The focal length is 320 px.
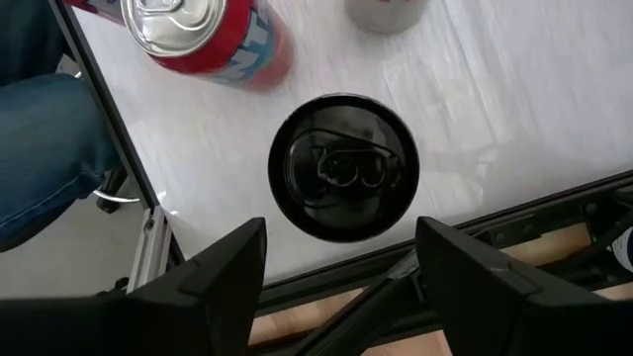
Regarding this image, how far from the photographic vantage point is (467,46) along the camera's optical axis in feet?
0.795

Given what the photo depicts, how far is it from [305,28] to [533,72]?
0.579ft

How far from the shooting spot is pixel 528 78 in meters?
0.239

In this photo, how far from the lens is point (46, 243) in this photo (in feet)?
4.412

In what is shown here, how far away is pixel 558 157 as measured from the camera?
0.800 ft

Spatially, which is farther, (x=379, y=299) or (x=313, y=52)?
(x=313, y=52)

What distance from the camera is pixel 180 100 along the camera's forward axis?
28.6cm

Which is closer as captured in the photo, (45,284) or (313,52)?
(313,52)

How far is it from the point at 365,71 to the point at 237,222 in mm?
171

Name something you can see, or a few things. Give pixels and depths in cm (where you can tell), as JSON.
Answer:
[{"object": "red can", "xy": [203, 36], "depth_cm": 14.9}, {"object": "black round disc", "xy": [344, 169]}]

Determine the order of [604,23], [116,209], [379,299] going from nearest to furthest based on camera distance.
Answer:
1. [379,299]
2. [604,23]
3. [116,209]

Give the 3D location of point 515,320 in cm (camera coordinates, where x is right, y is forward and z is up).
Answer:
(4.2, 6.7, -3.0)

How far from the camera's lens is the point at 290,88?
26.9cm

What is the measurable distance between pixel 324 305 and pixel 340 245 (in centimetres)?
5.7

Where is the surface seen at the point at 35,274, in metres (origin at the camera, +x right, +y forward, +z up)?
(-1.206, 1.379, -0.412)

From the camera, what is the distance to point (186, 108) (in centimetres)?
28.6

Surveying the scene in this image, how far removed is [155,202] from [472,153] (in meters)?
0.280

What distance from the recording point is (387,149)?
11.4 centimetres
